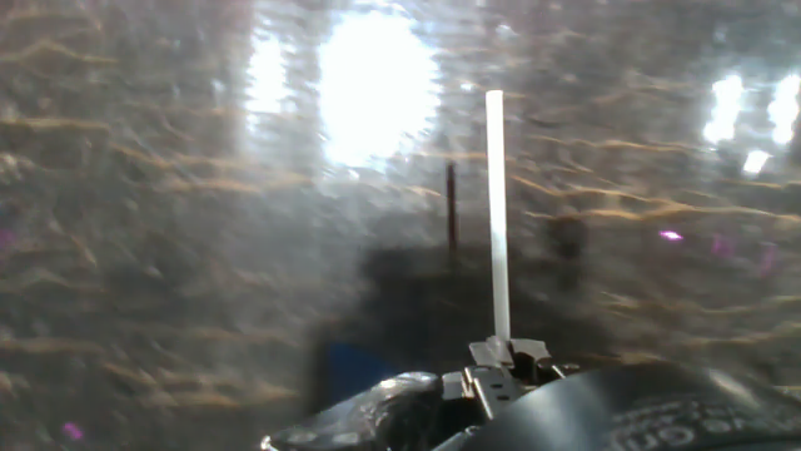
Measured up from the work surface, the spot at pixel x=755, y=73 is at 0 mm.
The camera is 372 mm above the work surface.
